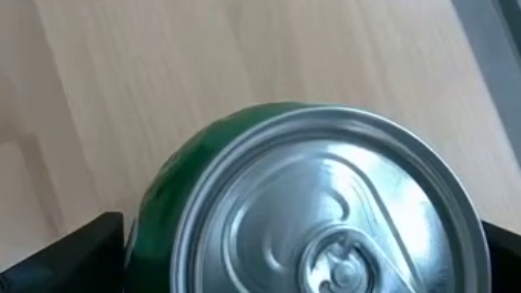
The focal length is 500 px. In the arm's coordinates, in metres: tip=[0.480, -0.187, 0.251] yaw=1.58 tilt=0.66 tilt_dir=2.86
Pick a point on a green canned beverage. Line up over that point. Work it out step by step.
Green canned beverage: at (301, 267)
Going straight down, the gripper lands at: (299, 236)
Error right in the picture ≈ -0.010 m
Error up in the picture ≈ -0.008 m
Picture right, in the arm's axes = (cos(yaw), sin(yaw)) = (cos(1.58), sin(1.58)) = (-0.009, 1.000)
Picture up, in the arm's axes = (-sin(yaw), cos(yaw)) = (-1.000, -0.009)
Move = error right * picture right + error up * picture up = -0.010 * (-0.009, 1.000) + (-0.008) * (-1.000, -0.009) = (0.008, -0.010) m
New position = tip + move = (0.480, -0.187) + (0.008, -0.010) = (0.488, -0.197) m
Distance to move = sqrt(0.008^2 + (-0.010)^2) = 0.013 m
Already lined up (within 0.02 m)? 0.013 < 0.02, so yes
